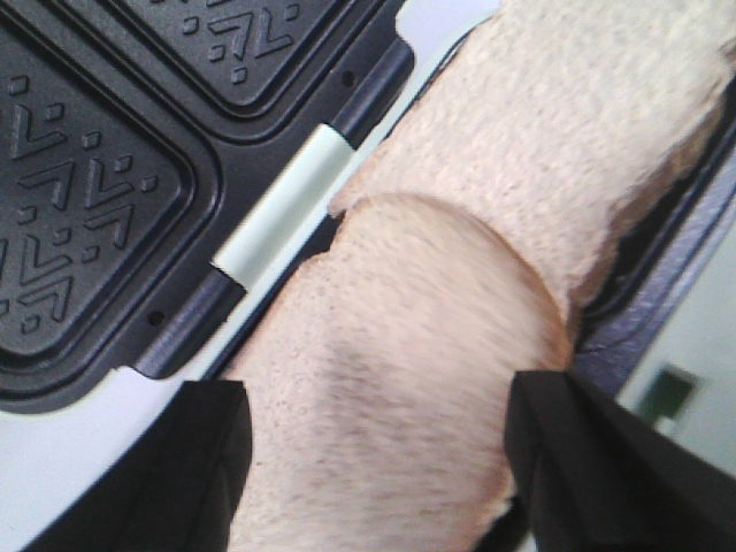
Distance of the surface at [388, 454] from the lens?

6.1 in from the camera.

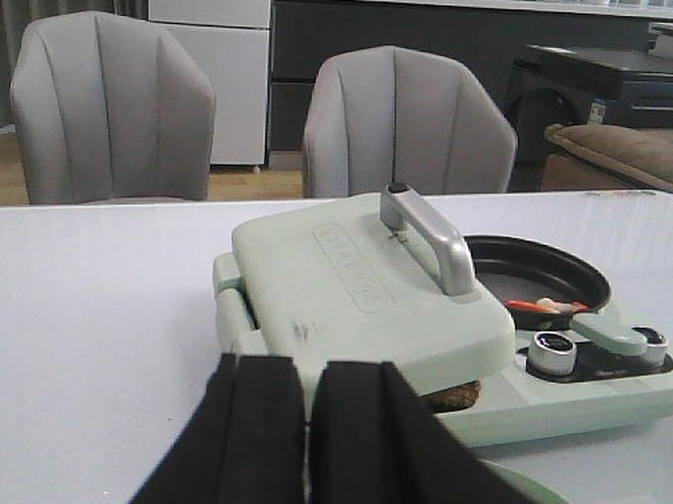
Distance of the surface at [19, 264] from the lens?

28.2 in from the camera.

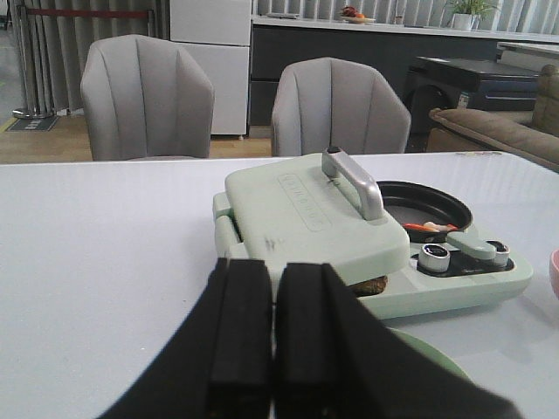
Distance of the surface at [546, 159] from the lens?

58.6 in from the camera.

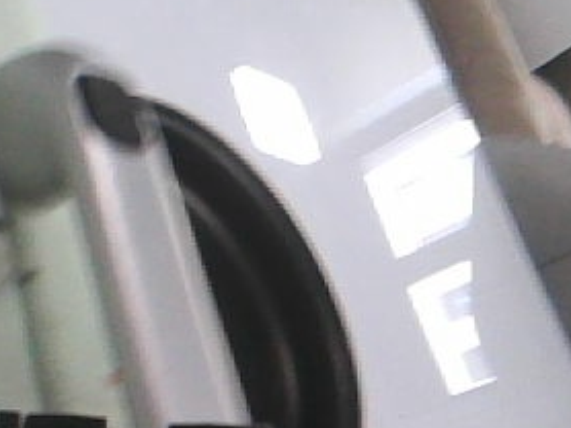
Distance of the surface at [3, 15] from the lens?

9.6 in from the camera.

